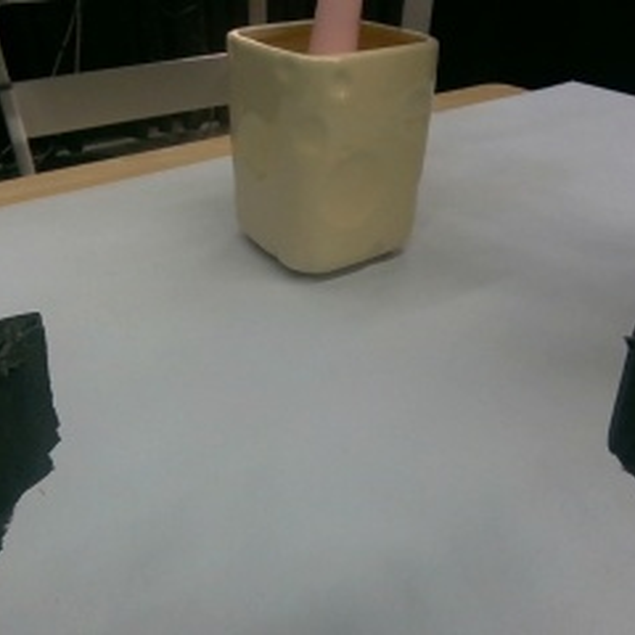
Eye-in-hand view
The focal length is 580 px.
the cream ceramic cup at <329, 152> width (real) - 3.8 in
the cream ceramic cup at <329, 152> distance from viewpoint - 10.2 in
